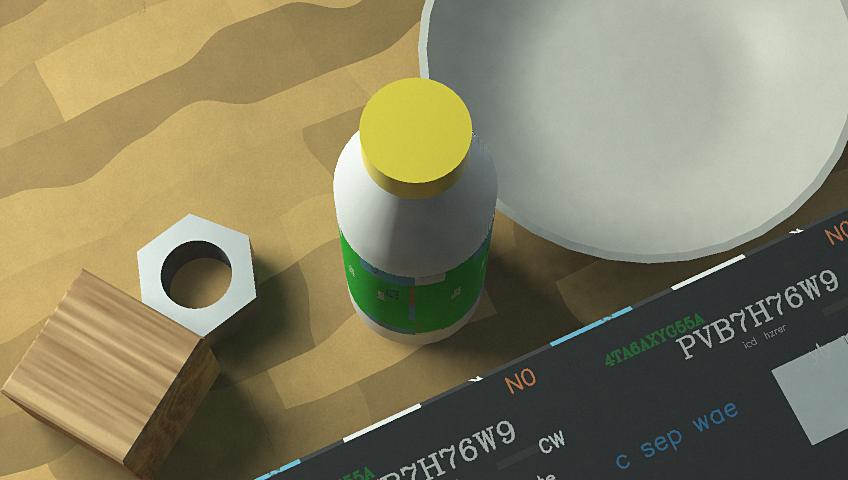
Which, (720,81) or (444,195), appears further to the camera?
(720,81)

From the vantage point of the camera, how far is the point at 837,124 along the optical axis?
0.52 m

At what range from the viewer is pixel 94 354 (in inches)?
18.70

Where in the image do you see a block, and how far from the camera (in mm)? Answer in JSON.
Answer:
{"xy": [114, 376], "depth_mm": 473}

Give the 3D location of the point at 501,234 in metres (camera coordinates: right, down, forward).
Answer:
(0.028, -0.002, 0.537)

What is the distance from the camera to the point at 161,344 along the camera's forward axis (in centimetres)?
47.6

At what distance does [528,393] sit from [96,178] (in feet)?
1.14

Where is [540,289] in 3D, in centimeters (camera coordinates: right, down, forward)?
(4.1, 1.8, 53.1)

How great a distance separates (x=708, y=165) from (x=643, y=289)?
0.171 feet

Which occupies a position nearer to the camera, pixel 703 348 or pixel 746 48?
pixel 703 348

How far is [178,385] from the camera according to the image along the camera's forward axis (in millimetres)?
477

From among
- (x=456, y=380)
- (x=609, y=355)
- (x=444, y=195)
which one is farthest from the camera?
(x=456, y=380)

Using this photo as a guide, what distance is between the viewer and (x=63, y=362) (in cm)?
47.4

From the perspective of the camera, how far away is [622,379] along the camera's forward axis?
0.743 ft

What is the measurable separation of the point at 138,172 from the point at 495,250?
0.13 metres

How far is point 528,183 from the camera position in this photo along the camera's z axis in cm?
52.9

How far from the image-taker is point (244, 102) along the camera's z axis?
1.812 ft

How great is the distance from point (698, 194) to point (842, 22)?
0.257 ft
